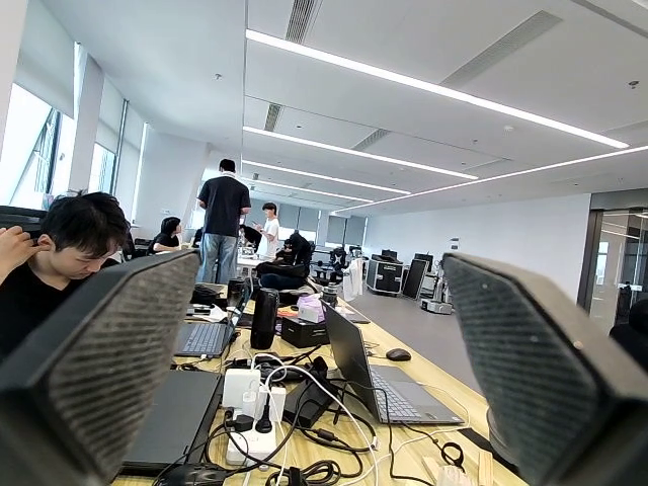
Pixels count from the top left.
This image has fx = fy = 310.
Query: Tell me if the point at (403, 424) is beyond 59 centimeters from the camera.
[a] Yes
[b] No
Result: a
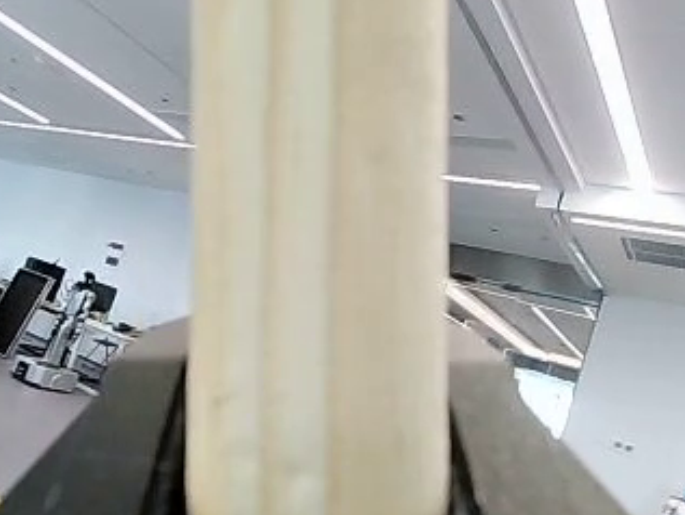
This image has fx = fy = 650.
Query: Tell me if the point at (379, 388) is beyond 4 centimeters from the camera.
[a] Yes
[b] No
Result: a
